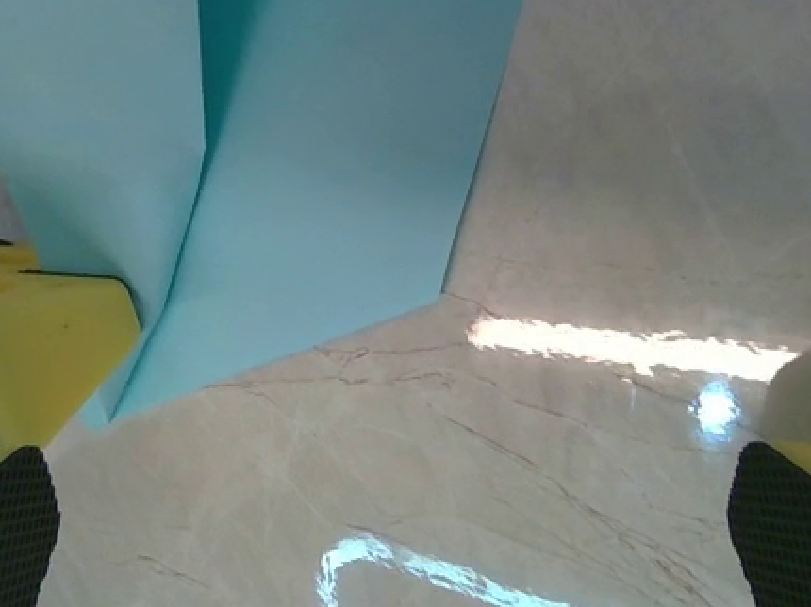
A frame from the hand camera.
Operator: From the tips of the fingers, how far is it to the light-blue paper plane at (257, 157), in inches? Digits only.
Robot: 2.7
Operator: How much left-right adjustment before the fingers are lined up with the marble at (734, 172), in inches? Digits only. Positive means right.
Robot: 1.7
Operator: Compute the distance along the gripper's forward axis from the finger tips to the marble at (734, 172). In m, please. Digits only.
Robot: 0.015
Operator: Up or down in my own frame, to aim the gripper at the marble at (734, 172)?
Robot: up
